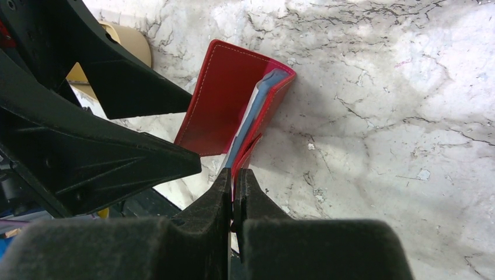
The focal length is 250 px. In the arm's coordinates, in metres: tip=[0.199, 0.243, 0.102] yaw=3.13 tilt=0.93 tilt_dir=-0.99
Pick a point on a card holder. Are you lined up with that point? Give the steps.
Card holder: pixel (225, 102)
Going straight down, the gripper lands at: (302, 149)
Gap right in the image ≈ -0.044 m
Gap up in the image ≈ 0.040 m
Image right, in the arm's axes = (cos(yaw), sin(yaw)) = (cos(3.13), sin(3.13)) = (-1.000, 0.012)
Image up, in the arm's axes = (-sin(yaw), cos(yaw)) = (-0.012, -1.000)
Move = gap right × image right + gap up × image up = -0.044 × (-1.000, 0.012) + 0.040 × (-0.012, -1.000) = (0.044, -0.041) m
New position = tip + move = (0.199, 0.243) + (0.044, -0.041) = (0.243, 0.202) m
Length of the move = √(0.044² + (-0.041)²) = 0.060 m
Lined up (within 0.02 m)? 0.060 ≥ 0.02, so no
